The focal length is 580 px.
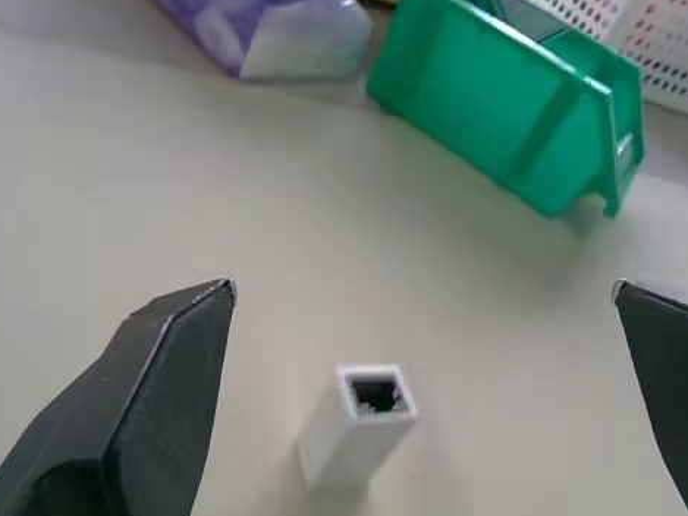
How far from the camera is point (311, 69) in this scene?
341 millimetres

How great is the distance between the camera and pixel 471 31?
312 mm

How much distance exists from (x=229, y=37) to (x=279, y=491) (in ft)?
0.802

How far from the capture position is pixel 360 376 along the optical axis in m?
0.152

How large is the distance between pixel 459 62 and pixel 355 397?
235 mm

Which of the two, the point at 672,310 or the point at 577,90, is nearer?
the point at 672,310

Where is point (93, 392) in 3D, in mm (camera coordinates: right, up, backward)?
(-29, -16, -68)

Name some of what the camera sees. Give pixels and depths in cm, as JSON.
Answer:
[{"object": "white coupler", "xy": [355, 424], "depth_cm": 14.3}]

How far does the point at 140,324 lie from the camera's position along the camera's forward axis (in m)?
0.080

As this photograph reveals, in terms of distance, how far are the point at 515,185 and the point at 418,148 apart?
0.203ft

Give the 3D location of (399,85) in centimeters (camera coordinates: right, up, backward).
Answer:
(3.4, 10.4, -35.1)

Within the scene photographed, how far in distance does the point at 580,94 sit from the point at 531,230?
7.8 cm

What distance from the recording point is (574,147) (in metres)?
0.303

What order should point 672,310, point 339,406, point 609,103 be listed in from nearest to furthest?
1. point 672,310
2. point 339,406
3. point 609,103

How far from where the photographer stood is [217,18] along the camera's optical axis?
318mm

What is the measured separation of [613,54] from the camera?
0.353 m

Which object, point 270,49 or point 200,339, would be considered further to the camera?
point 270,49

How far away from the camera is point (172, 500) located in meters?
0.073
